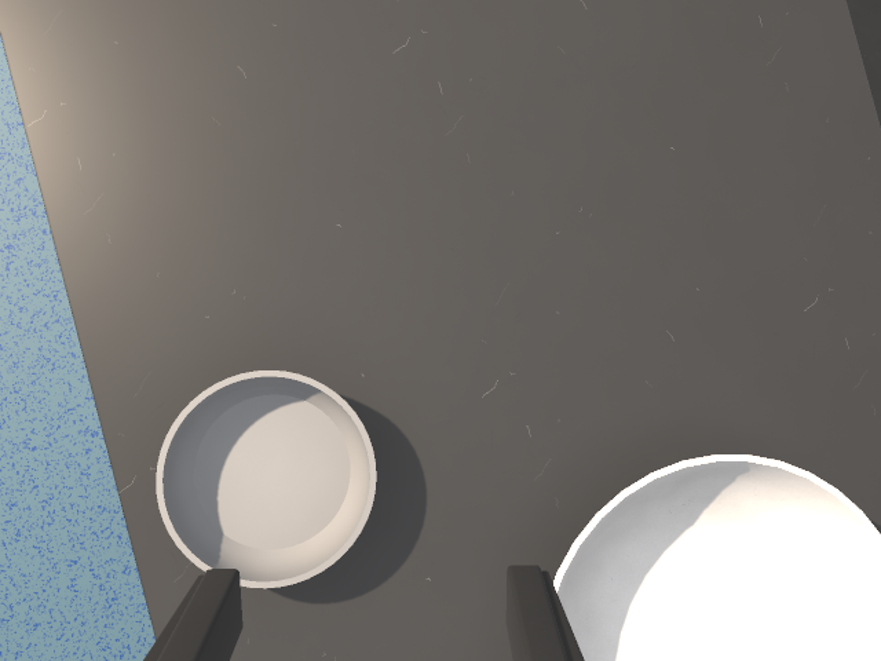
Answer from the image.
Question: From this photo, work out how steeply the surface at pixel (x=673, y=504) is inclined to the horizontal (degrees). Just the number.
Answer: 41

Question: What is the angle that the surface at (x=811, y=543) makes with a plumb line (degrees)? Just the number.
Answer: 40

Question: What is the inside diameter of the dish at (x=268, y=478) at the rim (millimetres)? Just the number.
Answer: 88

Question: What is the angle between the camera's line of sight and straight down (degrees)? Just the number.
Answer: 8

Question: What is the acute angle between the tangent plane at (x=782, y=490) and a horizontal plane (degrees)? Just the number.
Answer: 58

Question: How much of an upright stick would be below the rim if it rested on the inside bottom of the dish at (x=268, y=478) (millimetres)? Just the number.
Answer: 23

